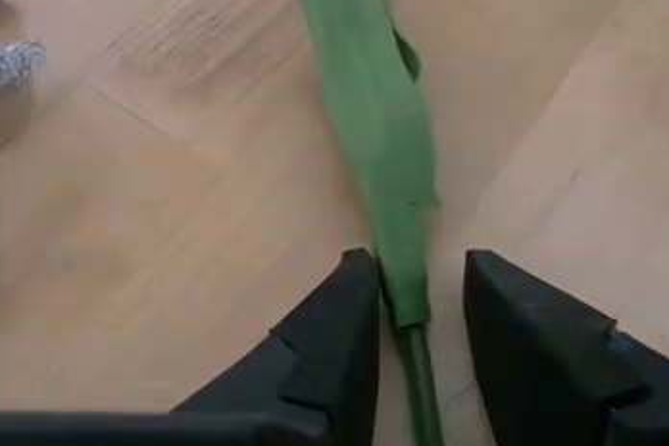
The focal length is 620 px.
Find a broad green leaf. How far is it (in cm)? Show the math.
Location: (373, 97)
Endpoints: (322, 82), (400, 57)
Size in the image = √((400 - 322)² + (82 - 57)²) = 82 px
Physical size ≈ 1.5 cm
Depth = focal length × physical size / size in the image = 620 × 1.5 / 82 = 11.3 cm
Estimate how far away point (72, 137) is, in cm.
13.9
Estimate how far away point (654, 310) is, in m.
0.108
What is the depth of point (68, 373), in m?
0.111
